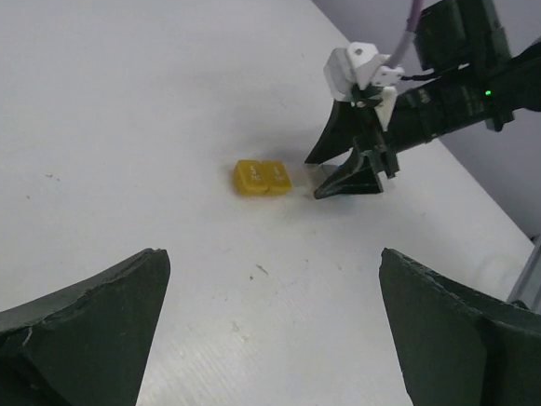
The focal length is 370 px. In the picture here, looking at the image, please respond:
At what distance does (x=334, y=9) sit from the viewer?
0.769 m

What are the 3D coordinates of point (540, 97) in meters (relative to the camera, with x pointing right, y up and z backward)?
(0.226, 0.088, -0.304)

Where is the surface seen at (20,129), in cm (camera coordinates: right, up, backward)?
(-23.6, 6.9, -34.2)

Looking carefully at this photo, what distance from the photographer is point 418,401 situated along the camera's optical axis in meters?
0.106

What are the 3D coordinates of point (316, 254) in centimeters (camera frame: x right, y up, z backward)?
(5.2, -5.8, -41.2)

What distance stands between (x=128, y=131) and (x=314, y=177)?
230 mm

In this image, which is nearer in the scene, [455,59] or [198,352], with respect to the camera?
[198,352]

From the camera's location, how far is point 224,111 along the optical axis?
18.58 inches

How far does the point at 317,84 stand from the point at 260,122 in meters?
0.166

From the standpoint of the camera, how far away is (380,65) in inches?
11.76

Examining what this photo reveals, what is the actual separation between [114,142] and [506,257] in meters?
0.591

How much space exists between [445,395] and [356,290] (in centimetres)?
32.7

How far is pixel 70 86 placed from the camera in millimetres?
392

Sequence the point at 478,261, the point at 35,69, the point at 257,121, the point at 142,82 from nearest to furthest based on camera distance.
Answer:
the point at 35,69 < the point at 142,82 < the point at 257,121 < the point at 478,261

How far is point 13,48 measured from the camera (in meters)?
0.387

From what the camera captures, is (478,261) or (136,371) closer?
(136,371)

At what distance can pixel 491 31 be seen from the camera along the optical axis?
319 mm

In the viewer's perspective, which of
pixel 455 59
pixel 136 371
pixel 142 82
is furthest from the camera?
pixel 142 82

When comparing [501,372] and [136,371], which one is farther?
[136,371]

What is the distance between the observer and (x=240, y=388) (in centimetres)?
30.1

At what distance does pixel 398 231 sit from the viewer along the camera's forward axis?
49.2 centimetres

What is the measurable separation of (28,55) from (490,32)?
0.457m

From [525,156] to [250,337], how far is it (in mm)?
593
